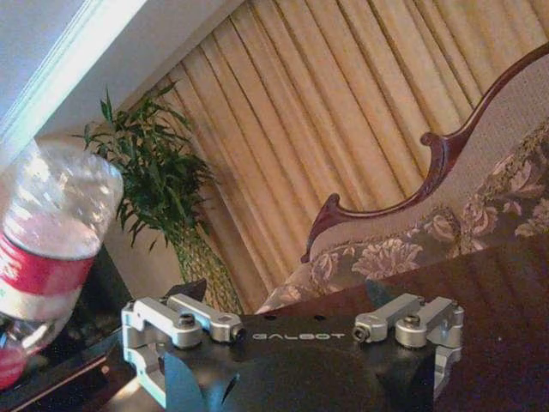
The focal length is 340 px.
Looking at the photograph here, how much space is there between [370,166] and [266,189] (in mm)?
825

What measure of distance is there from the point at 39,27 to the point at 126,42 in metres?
0.461

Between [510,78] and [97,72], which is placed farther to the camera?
[97,72]

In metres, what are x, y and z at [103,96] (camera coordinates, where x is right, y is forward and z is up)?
(-1.255, 2.502, 0.837)

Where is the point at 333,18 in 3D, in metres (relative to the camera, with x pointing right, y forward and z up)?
(0.393, 2.100, 1.194)

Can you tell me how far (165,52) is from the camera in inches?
93.71

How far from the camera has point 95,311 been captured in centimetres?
229.0

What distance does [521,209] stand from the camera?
1.197m

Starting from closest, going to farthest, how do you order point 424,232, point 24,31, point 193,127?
point 424,232
point 24,31
point 193,127

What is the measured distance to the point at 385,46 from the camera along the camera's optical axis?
1985mm

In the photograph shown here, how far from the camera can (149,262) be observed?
2918mm

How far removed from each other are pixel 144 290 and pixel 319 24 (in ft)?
7.774

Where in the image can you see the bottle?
(48, 241)

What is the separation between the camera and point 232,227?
288.4 cm

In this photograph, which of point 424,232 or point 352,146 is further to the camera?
point 352,146

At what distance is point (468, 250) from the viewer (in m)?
1.293

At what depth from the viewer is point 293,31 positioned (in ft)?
7.346

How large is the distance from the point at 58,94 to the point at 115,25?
0.718 metres
